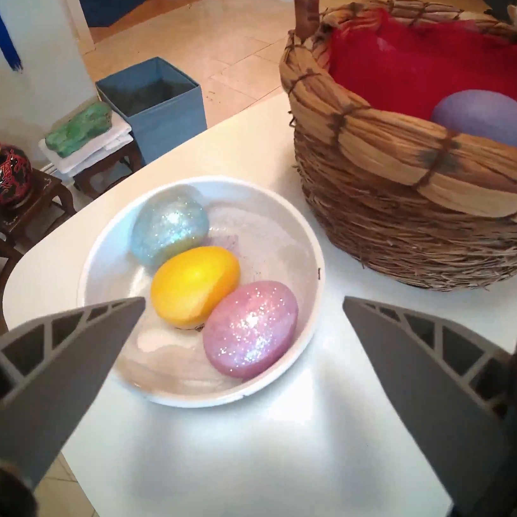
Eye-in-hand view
**Question:** Which vertical edge of the frame is the closest one to the white bowl at (162, 362), left or right?
**Answer:** Left

**Question:** Between saying the wicker basket at (439, 208) is on the photo's right and saying it is on the photo's left, which is the mistake, the second or the first?
**Answer:** The second

**Question:** Say the white bowl at (162, 362) is blown leftward. Does it drift toward the edge or the middle of the image?
**Answer:** The edge

**Question:** Is the claim 'the blue box at (137, 97) is not on the left side of the photo' correct?
**Answer:** No

